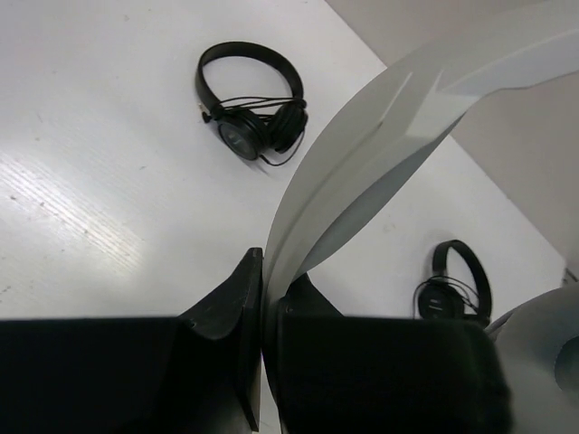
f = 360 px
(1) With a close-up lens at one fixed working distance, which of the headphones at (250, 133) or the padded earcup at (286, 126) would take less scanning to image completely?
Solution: the padded earcup
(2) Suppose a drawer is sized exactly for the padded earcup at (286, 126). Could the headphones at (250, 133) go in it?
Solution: no
